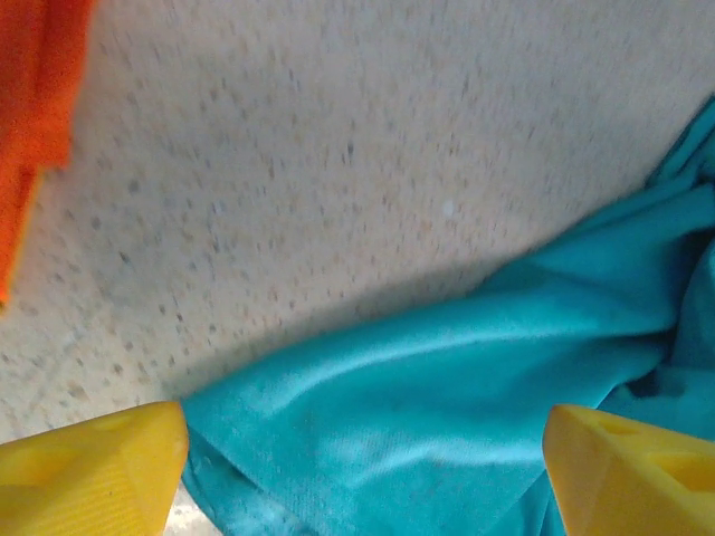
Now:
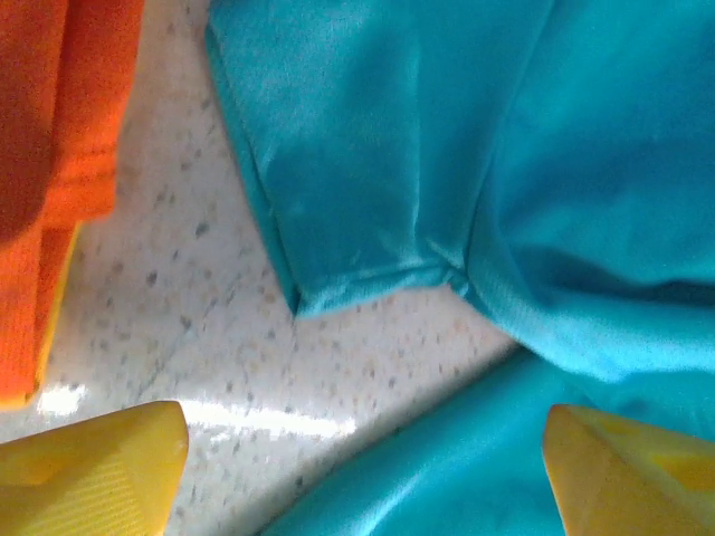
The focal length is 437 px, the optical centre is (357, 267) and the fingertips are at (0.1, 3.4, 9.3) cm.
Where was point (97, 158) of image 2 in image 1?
[57, 119]
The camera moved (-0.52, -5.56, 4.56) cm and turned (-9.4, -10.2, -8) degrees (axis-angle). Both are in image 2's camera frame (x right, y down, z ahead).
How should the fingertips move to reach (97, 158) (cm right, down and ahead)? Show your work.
Match in image 1: (57, 119)
Lens distortion: small
Corrected for the turn = (57, 119) rotated by (9.4, 10.2, 8) degrees = (169, 18)
Parallax in y = 18 - 158 = -140 px
Pixels from centre = 18 - 267 = -249 px
Depth = (focal length * move down - pixels from centre * move ahead) / parallax = (437 * (-5.56) - (-249) * 4.56) / (-140) = (-2429.72 - (-1135.44)) / (-140) = -1294.28 / (-140) = 9.2 cm
Right of the camera = (x - centre x) * depth / focal length = (97 - 357) * 9.2 / 437 = -5.5 cm
Down from the camera = (y - centre y) * depth / focal length = (158 - 267) * 9.2 / 437 = -2.3 cm
Offset = (right, down, depth) - fingertips = (-5.5, -2.3, 9.2) - (0.1, 3.4, 9.3) = (-5.6, -5.7, -0.1) cm
Would the fingertips close on that exact spot? no
